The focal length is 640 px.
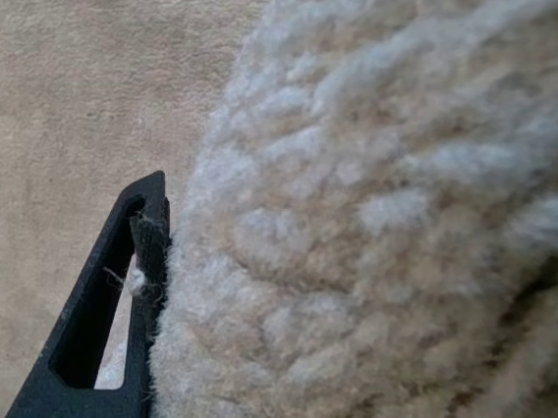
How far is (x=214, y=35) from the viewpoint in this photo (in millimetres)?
436

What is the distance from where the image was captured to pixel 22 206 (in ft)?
1.807

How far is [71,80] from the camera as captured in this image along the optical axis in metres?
0.502

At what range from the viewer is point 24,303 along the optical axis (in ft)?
1.866

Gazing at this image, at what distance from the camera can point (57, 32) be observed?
502 mm

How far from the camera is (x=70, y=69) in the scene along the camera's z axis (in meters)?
0.500

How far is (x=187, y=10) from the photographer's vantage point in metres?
0.443
